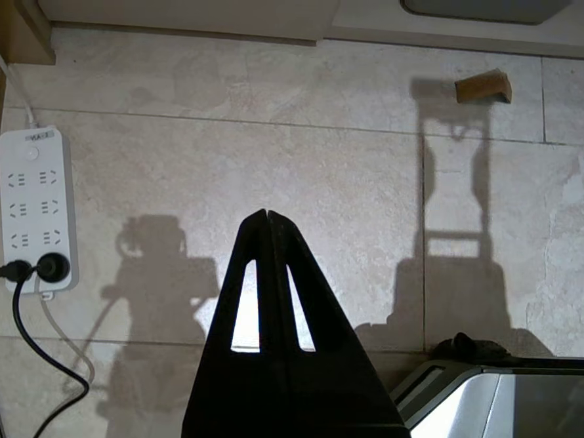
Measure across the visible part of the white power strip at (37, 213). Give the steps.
Physical size ≈ 22.6 cm
Edge pixels: (32, 129), (42, 292)
Apparent size = √((42 − 32)² + (292 − 129)²) = 163 px
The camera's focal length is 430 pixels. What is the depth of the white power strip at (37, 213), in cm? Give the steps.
Distance = focal length × physical size / apparent size = 430 × 22.6 / 163 = 59.6 cm
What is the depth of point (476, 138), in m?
0.659
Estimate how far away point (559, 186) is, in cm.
65.9
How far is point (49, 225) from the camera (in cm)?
57.6
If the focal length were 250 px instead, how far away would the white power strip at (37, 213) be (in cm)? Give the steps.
Distance = focal length × physical size / apparent size = 250 × 22.6 / 163 = 34.7 cm
